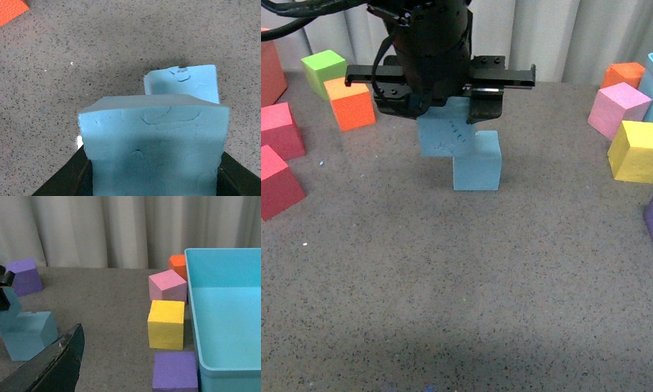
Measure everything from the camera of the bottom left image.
To aim the arm at the turquoise bin at [250, 387], jog it 10 centimetres to the right and 22 centimetres down.
In the pointing direction, the distance still to close between the jaws and the turquoise bin at [250, 387] is 13 centimetres.
